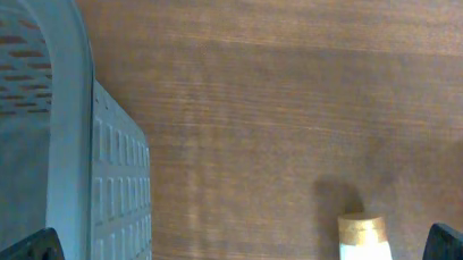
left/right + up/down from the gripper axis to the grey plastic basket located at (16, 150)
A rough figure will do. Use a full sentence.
It's 27 cm to the left and 15 cm down in the gripper's frame.
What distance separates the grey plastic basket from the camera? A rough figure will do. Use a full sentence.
The picture puts the grey plastic basket at a depth of 43 cm.
